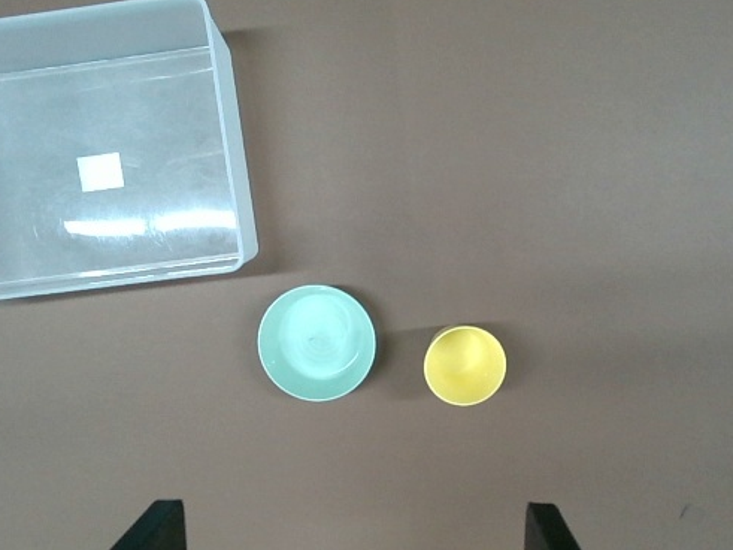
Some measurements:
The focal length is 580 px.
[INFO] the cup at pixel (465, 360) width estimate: 8 cm
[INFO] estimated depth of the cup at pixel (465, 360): 61 cm
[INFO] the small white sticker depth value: 61 cm
